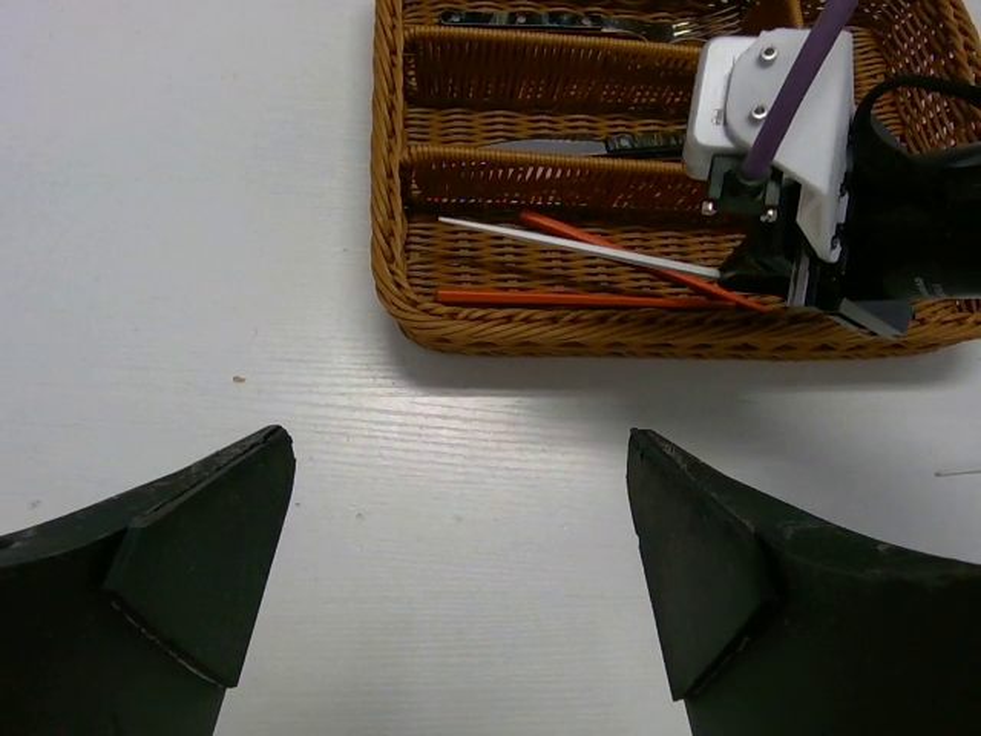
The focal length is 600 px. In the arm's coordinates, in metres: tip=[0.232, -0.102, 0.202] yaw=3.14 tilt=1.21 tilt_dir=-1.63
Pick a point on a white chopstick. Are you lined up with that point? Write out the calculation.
White chopstick: at (624, 256)
Spot straight below the gripper: (420, 515)
Error right in the picture: about 0.120 m
Error up in the picture: about 0.157 m
Picture right, in the arm's axes = (cos(yaw), sin(yaw)) = (cos(3.14), sin(3.14)) = (-1.000, 0.002)
Picture up, in the arm's axes = (-sin(yaw), cos(yaw)) = (-0.002, -1.000)
Move = error right * picture right + error up * picture up = 0.120 * (-1.000, 0.002) + 0.157 * (-0.002, -1.000) = (-0.120, -0.157) m
Target = tip + move = (0.232, -0.102) + (-0.120, -0.157) = (0.112, -0.259) m
Distance to move = sqrt((-0.120)^2 + (-0.157)^2) = 0.198 m
Lined up (within 0.02 m)? 0.198 >= 0.02, so no
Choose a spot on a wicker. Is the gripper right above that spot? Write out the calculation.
Wicker: at (457, 91)
Spot straight below the gripper: (420, 515)
Error right in the picture: about 0.014 m
Error up in the picture: about 0.271 m
Picture right, in the arm's axes = (cos(yaw), sin(yaw)) = (cos(3.14), sin(3.14)) = (-1.000, 0.002)
Picture up, in the arm's axes = (-sin(yaw), cos(yaw)) = (-0.002, -1.000)
Move = error right * picture right + error up * picture up = 0.014 * (-1.000, 0.002) + 0.271 * (-0.002, -1.000) = (-0.015, -0.271) m
Target = tip + move = (0.232, -0.102) + (-0.015, -0.271) = (0.217, -0.373) m
Distance to move = sqrt((-0.015)^2 + (-0.271)^2) = 0.271 m
Lined up (within 0.02 m)? 0.271 >= 0.02, so no
